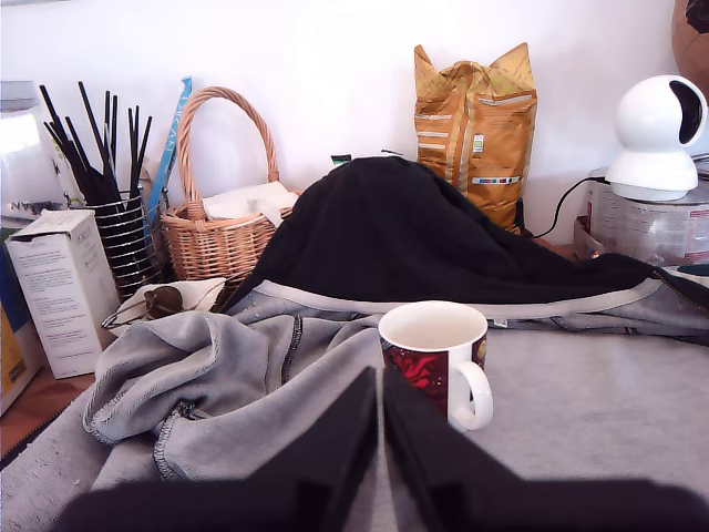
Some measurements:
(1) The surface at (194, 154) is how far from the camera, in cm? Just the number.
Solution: 73.2
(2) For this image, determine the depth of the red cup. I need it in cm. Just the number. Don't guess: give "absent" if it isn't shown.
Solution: 36.1
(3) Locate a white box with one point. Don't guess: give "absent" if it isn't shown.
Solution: (63, 287)
